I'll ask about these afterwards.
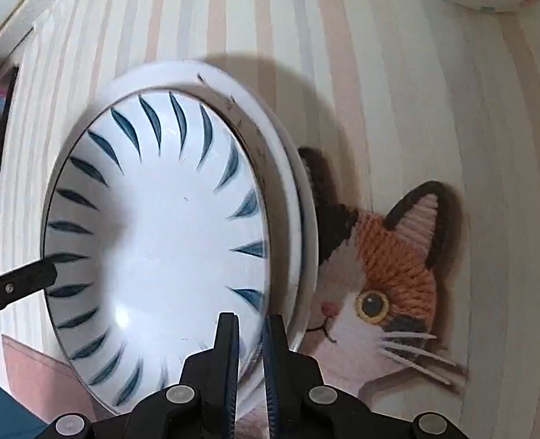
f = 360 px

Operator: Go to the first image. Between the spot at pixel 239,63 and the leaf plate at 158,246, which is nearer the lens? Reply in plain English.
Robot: The leaf plate at 158,246 is nearer the lens.
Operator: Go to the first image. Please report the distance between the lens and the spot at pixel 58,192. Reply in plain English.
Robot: About 19.8 cm from the camera.
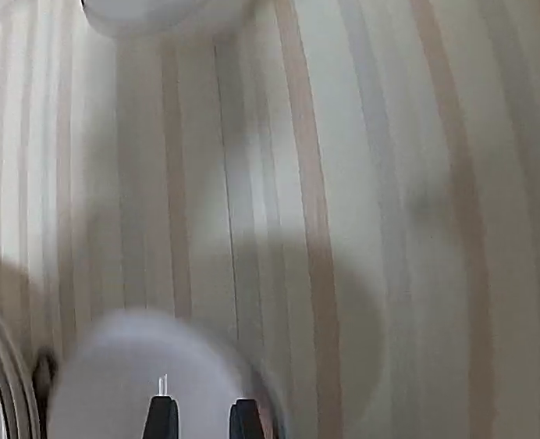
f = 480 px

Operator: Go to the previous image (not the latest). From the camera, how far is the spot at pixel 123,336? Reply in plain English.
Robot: The spot at pixel 123,336 sits about 18.5 cm away.
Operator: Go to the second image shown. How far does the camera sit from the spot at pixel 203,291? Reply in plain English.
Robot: I'd say 29.0 cm.
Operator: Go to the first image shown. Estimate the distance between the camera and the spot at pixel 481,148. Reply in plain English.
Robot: About 14.6 cm from the camera.
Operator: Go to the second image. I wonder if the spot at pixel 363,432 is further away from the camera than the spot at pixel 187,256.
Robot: Nope
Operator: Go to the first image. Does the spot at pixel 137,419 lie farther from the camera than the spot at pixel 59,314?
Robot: Nope
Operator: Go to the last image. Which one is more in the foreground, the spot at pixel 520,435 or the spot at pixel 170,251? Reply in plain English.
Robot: I'd say the spot at pixel 520,435.
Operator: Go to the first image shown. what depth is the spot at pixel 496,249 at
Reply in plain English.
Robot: I'd say 14.0 cm.
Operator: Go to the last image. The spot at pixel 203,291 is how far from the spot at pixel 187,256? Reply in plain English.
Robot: ~2.4 cm
